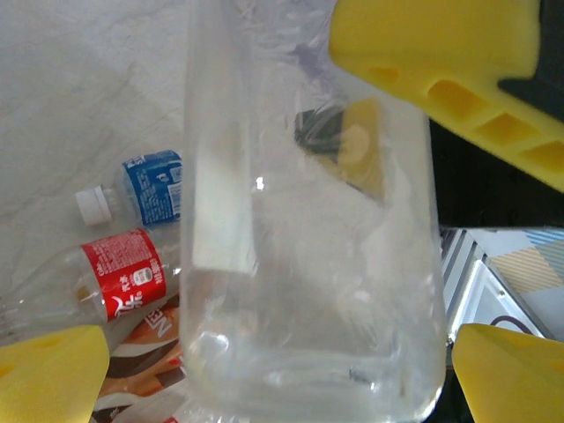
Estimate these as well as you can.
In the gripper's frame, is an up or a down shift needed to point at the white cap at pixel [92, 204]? down
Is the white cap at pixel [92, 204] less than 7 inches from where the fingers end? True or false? false
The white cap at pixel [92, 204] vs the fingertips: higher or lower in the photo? higher
